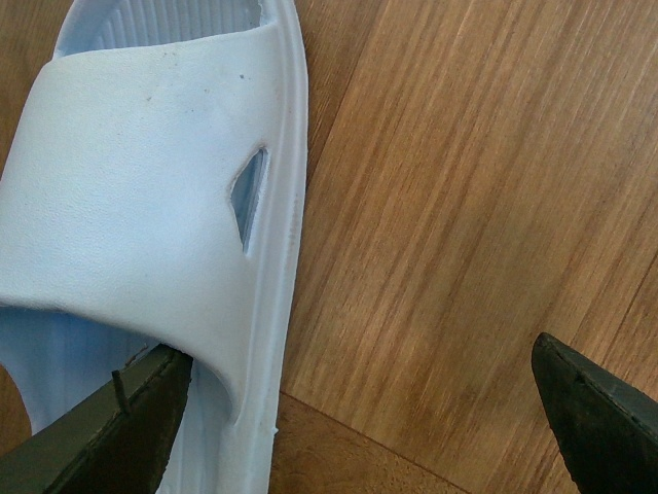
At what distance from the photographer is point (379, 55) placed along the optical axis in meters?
0.129

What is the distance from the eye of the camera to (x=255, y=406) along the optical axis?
0.390 feet

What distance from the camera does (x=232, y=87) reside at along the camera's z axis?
0.335 feet

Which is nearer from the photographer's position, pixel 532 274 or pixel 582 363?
pixel 582 363

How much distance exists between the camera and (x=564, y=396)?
0.286ft

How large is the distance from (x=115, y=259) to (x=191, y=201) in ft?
0.067

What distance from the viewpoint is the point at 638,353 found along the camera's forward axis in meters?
0.112

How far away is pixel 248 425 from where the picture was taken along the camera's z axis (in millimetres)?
116

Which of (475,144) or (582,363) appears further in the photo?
(475,144)

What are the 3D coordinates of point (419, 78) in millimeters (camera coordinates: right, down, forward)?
(28, -53, 126)

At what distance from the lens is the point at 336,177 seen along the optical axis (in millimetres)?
133

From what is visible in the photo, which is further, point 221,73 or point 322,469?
point 322,469

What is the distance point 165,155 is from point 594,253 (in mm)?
116

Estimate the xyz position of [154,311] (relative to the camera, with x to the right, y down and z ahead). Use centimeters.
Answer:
(-3.6, 1.2, 8.4)

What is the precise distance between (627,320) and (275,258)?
0.327 ft

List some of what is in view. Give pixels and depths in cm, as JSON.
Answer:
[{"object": "strap", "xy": [135, 206], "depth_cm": 8.7}]

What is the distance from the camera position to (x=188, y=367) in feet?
0.304

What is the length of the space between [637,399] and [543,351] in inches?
0.93
